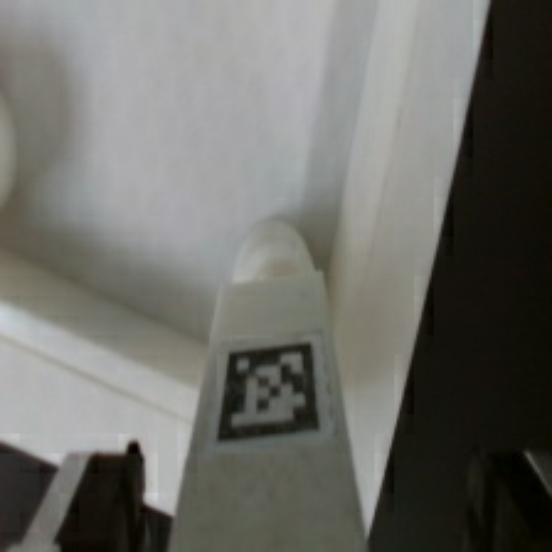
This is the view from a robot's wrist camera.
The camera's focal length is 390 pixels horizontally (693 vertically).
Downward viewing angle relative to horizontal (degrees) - 75 degrees
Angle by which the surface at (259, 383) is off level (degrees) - 83 degrees
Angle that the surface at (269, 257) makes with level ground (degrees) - 55 degrees
